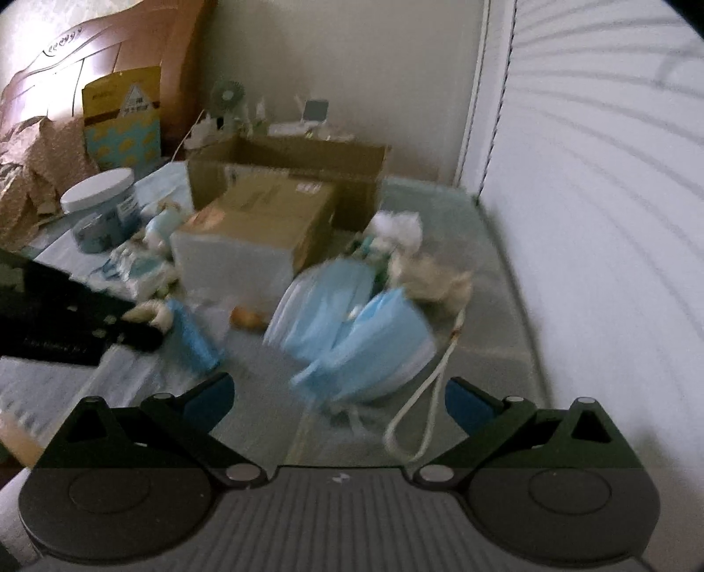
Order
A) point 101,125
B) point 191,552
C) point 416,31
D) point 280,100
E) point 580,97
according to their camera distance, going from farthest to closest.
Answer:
point 280,100
point 416,31
point 101,125
point 580,97
point 191,552

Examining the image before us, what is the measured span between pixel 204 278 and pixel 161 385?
0.280ft

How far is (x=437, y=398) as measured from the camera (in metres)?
0.191

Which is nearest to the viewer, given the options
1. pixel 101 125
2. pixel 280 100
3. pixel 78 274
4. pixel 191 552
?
pixel 191 552

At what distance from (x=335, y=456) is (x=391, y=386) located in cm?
4.9

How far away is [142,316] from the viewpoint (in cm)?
19.9

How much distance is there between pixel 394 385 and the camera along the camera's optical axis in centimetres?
17.1

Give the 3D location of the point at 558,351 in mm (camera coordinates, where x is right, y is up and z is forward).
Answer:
(160, -36, 206)

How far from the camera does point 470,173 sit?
2.504 ft

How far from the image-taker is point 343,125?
3.080 ft

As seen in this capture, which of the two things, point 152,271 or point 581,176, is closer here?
point 581,176

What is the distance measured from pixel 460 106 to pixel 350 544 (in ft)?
3.443

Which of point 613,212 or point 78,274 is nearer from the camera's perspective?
point 613,212

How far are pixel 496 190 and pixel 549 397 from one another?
1.077ft

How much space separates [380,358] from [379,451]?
0.052 m

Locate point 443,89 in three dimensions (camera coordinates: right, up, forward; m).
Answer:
(0.297, 0.641, 0.804)

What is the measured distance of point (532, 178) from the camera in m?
0.293

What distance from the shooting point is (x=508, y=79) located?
36.4 cm

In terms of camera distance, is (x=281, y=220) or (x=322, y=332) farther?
(x=281, y=220)

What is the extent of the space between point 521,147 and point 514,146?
31mm

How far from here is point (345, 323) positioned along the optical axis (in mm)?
200

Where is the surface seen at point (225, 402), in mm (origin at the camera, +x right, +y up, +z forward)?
(-47, -39, 118)

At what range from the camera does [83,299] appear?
181mm
